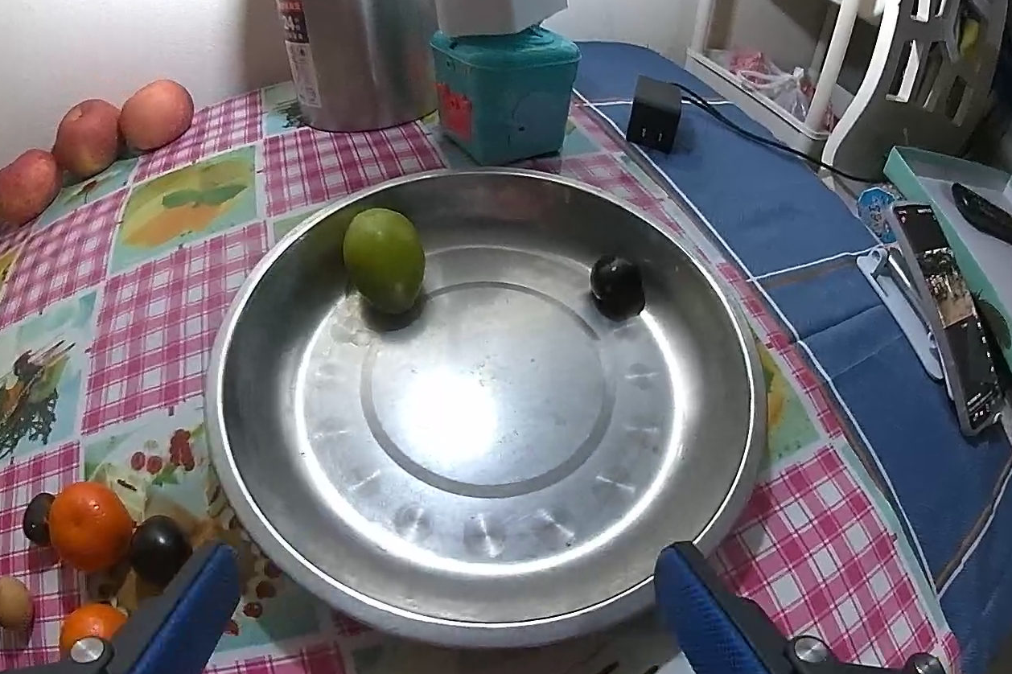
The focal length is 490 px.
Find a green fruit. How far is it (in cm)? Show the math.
Location: (384, 260)
Edge pixels: (348, 273), (423, 248)
Size in the image = sqrt((423 - 348)**2 + (273 - 248)**2) = 79 px
True size ~ 3.7 cm
Depth = focal length * true size / size in the image = 490 * 3.7 / 79 = 22.9 cm
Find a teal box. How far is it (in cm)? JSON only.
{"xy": [503, 93], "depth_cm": 25.2}
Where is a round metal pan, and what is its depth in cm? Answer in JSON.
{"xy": [487, 576], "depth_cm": 17.4}
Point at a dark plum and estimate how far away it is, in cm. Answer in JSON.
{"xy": [616, 286], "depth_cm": 22.7}
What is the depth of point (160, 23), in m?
0.309
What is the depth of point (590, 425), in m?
0.205
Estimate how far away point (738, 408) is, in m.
0.177
